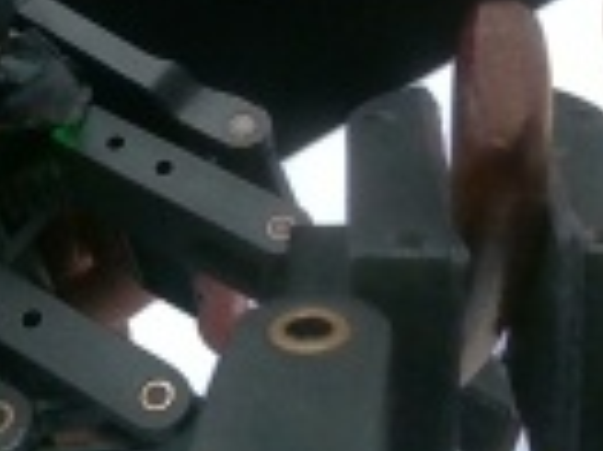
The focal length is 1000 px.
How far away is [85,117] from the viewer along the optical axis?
180mm

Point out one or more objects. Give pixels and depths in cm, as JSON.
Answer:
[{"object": "spoon", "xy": [504, 57], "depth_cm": 8.9}]

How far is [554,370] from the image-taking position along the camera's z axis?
0.267 ft

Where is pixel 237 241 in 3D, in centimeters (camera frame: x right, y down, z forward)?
(-1.0, 0.2, 16.7)

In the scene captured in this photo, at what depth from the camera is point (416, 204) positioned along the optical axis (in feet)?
0.279

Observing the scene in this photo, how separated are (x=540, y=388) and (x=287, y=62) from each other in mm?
1241

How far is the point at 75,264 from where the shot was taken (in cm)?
20.1

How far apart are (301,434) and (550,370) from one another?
0.093ft

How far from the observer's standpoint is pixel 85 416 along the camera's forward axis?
0.504 ft

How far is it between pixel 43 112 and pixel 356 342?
0.122 m

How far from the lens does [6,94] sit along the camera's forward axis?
0.588ft

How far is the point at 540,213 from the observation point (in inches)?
3.41

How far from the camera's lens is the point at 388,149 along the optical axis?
0.311 ft

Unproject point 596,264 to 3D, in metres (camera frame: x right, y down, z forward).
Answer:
(0.023, 0.003, 0.076)
